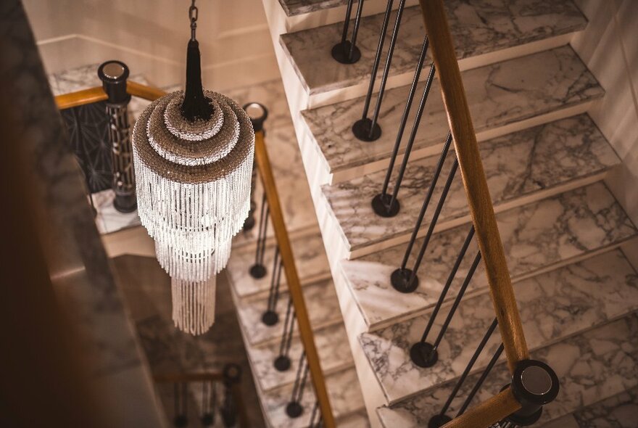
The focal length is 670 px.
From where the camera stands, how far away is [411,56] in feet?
10.3

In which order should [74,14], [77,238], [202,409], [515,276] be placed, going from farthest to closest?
[202,409] > [74,14] > [515,276] > [77,238]

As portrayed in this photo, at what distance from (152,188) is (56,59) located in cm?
268

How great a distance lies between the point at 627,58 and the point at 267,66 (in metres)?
2.58

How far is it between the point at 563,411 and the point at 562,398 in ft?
0.20

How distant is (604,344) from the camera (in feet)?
11.2

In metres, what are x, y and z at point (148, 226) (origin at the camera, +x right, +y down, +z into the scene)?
(-0.59, 0.04, 2.32)

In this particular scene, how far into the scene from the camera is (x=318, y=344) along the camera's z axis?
14.7 ft

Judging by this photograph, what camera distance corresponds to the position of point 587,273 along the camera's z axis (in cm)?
348

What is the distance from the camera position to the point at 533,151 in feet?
11.1

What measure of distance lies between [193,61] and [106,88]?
1.59m

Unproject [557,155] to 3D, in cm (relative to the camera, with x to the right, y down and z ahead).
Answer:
(120, -29, 337)

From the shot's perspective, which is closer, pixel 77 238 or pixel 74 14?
pixel 77 238

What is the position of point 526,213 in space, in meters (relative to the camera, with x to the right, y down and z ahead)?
(1.06, 0.00, 3.44)

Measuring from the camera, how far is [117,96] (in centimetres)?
337

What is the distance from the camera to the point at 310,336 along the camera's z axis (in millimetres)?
3605

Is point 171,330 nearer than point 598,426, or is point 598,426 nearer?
point 598,426

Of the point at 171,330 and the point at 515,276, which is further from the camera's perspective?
the point at 171,330

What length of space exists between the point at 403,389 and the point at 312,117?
1299 millimetres

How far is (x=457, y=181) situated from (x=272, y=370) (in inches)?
77.5

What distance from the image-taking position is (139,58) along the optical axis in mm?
4516

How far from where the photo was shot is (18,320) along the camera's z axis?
63 cm

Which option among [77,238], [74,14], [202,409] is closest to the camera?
[77,238]
